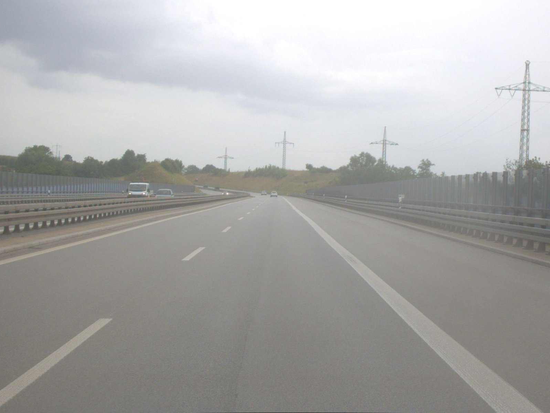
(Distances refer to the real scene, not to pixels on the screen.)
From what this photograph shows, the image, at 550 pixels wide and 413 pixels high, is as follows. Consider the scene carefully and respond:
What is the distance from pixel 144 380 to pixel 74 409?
127 cm

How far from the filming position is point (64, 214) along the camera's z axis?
124ft

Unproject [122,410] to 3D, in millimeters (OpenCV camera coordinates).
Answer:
(-1038, 1382, 8046)

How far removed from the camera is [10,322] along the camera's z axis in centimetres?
1304

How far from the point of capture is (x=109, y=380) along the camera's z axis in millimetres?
9349

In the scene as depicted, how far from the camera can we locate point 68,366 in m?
9.98

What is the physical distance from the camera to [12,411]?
7.96 metres

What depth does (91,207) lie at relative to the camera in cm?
4292

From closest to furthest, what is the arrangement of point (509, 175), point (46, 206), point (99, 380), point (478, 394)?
1. point (478, 394)
2. point (99, 380)
3. point (46, 206)
4. point (509, 175)

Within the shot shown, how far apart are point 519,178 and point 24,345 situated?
99.9 feet

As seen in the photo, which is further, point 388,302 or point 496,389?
point 388,302

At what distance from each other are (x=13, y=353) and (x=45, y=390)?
2061 millimetres

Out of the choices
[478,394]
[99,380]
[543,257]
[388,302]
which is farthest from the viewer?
[543,257]

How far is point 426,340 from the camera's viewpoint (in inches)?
472

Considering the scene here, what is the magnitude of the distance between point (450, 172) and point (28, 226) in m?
26.6

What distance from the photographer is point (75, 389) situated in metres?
8.86

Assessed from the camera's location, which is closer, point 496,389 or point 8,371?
point 496,389

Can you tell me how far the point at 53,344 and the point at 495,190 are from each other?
34.0 metres

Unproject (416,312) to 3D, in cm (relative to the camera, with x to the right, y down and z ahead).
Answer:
(175, 130, 1457)

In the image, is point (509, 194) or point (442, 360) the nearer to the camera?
point (442, 360)

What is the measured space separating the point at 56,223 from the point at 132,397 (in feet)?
98.6

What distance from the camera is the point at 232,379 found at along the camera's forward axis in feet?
30.9

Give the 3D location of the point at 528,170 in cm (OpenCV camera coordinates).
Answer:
(812, -114, 3766)
